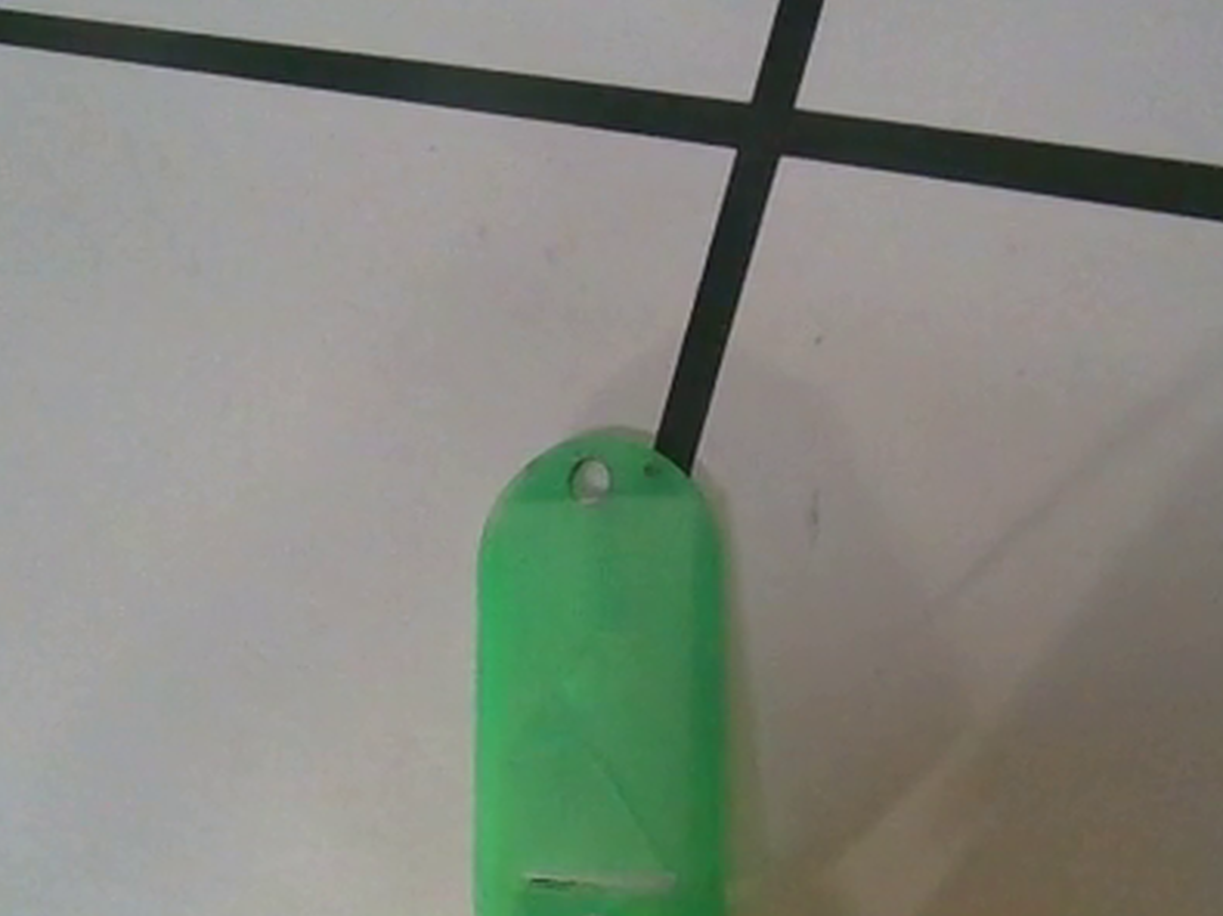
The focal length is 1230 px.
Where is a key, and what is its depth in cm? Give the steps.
Pixel: (596, 719)
Endpoints: (475, 716), (729, 716)
Size in the image = 729 − 475 = 254 px
Actual size ≈ 2.2 cm
Depth = focal length × actual size / size in the image = 1230 × 2.2 / 254 = 10.7 cm
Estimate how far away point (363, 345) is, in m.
0.12
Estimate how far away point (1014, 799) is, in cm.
9.0
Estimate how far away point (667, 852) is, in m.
0.10
